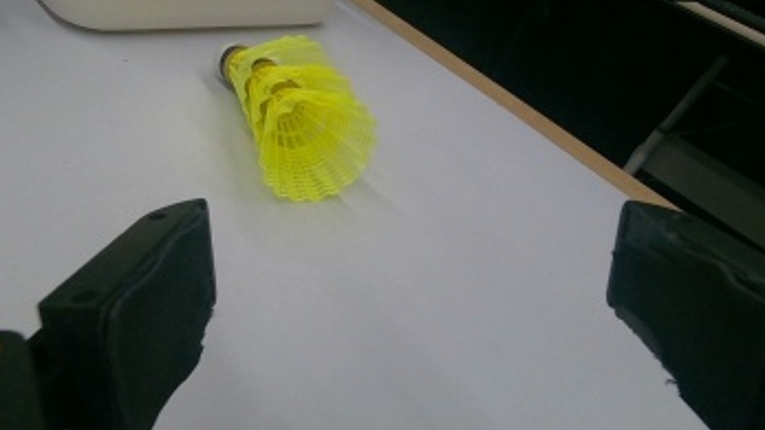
**How long is it, the shuttlecock? Measure in cm. Roughly is fine. Number only.**
10

**Estimate the shuttlecock's real width, not how big it looks in the image. Measure in cm. Roughly is fine. Number only.**
6

**how far away is the shuttlecock from the camera in this shot
Measure in cm. Roughly is fine. Number only.**
26

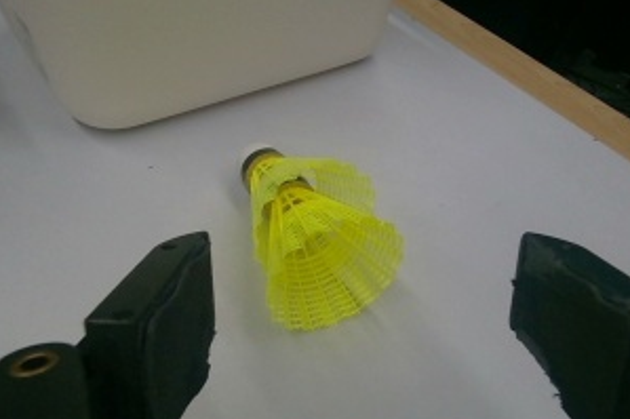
**how far away is the shuttlecock from the camera in this shot
Measure in cm. Roughly is fine. Number only.**
23

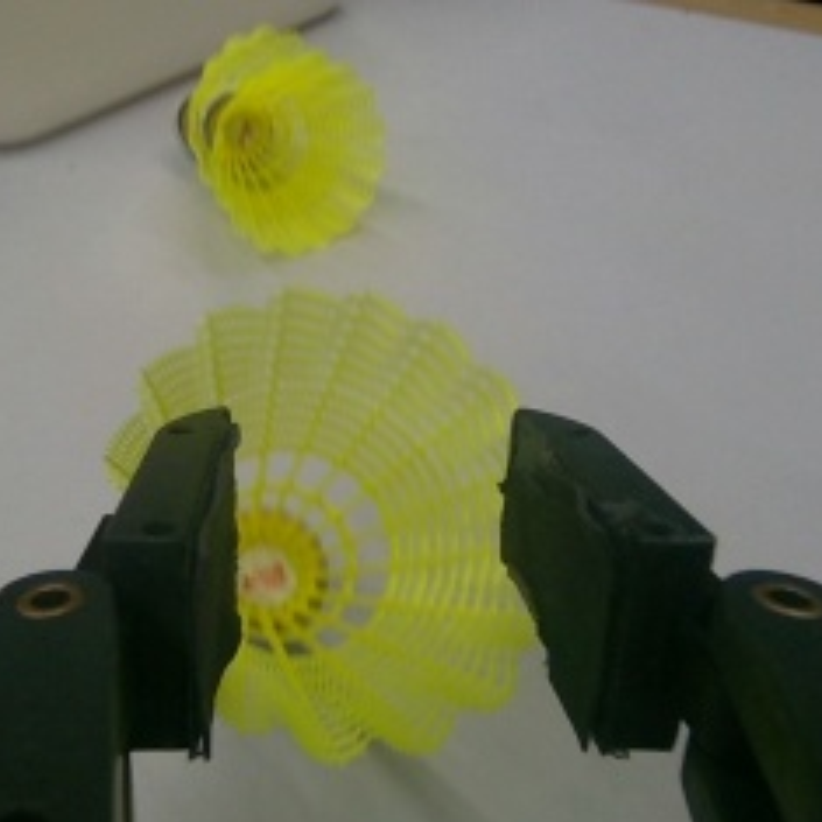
**how far away is the shuttlecock located at (x=278, y=113) from the camera in this shot
Measure in cm. Roughly is fine. Number only.**
27

